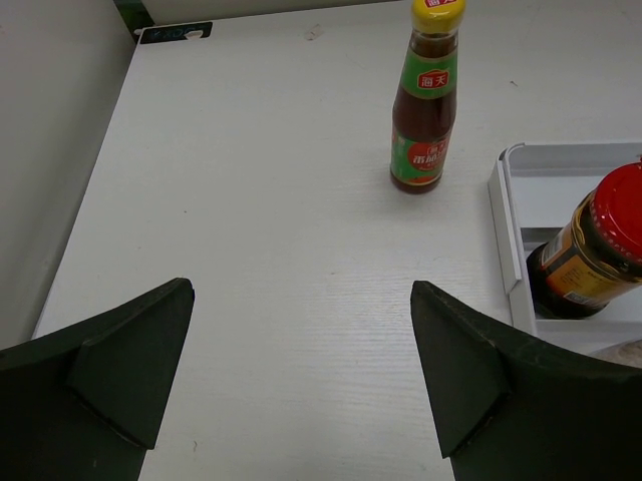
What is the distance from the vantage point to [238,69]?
0.53 metres

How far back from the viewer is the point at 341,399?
33.2 centimetres

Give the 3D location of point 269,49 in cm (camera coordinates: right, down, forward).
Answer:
(-6.0, -26.7, 53.6)

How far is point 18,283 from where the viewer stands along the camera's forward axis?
43.4cm

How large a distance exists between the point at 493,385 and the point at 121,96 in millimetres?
595

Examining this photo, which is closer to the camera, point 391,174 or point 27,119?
point 391,174

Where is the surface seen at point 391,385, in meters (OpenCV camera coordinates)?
(0.066, 0.119, 0.331)

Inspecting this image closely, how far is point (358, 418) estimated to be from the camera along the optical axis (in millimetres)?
324

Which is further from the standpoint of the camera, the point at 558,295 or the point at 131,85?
the point at 131,85

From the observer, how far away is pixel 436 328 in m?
0.12

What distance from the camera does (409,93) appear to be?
30.2cm

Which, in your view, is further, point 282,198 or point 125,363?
point 282,198

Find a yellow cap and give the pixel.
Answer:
[437,15]

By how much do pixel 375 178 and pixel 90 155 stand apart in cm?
38.9

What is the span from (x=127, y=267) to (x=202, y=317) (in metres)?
0.11

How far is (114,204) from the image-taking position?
0.46 metres

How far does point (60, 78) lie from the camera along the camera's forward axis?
489 millimetres
